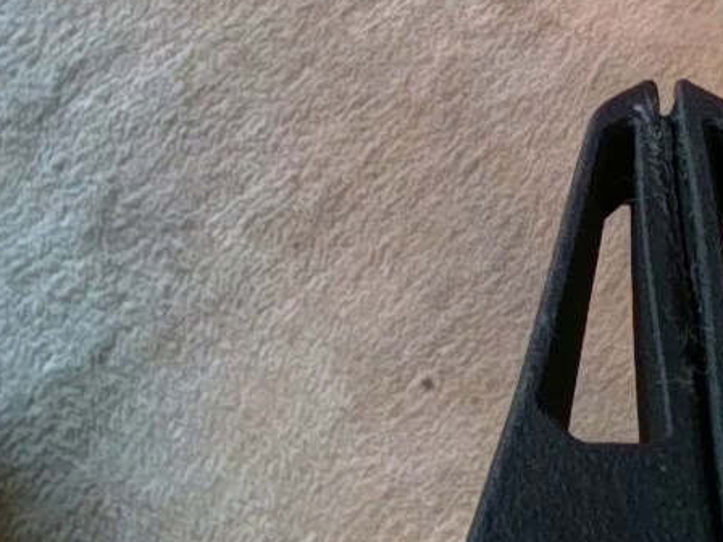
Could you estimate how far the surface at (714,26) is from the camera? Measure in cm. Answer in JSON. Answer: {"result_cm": 67.7}
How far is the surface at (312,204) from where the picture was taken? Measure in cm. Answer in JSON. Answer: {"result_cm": 71.0}
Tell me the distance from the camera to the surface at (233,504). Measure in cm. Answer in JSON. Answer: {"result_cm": 70.3}
